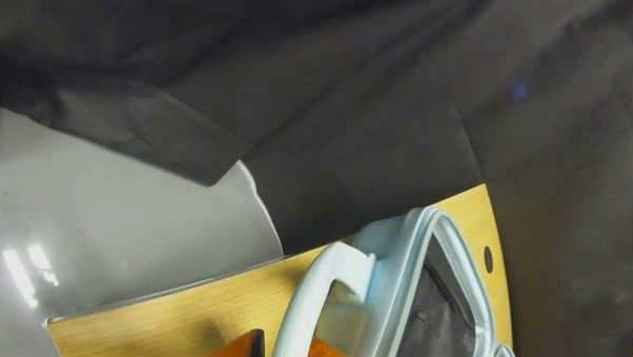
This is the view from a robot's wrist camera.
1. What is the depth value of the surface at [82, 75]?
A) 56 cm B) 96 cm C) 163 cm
A
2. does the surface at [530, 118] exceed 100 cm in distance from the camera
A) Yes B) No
B
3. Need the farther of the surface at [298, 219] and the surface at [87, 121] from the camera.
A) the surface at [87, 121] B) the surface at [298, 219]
B
